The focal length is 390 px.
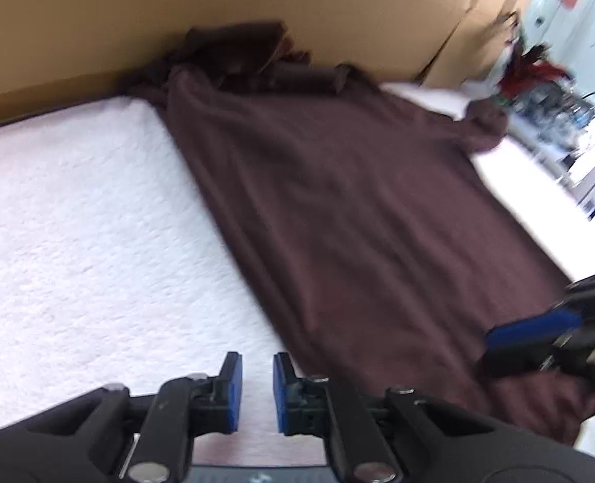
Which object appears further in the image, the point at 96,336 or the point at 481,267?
the point at 481,267

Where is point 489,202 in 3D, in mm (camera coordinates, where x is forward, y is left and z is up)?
(360, -197, 42)

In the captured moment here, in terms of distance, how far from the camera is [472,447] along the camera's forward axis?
2.43 inches

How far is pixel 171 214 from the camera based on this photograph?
22.3cm

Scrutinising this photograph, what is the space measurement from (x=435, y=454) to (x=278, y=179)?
0.21 metres

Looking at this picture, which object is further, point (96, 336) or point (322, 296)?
point (322, 296)

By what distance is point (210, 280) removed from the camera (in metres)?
0.20

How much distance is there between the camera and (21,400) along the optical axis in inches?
4.95

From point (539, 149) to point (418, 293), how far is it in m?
0.55

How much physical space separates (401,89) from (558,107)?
1.261ft

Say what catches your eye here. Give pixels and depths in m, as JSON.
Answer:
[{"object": "dark maroon shirt", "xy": [345, 213], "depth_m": 0.255}, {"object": "white towel-covered table", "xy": [19, 255], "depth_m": 0.170}]

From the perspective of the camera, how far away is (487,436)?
6.5 cm

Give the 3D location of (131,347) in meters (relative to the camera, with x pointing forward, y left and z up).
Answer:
(0.163, 0.076, -0.049)

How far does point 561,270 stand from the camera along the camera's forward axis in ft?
1.06

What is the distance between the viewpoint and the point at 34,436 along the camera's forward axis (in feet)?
0.18

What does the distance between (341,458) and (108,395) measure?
5.8 cm

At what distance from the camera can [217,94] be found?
0.27 m

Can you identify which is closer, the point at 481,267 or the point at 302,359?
the point at 302,359
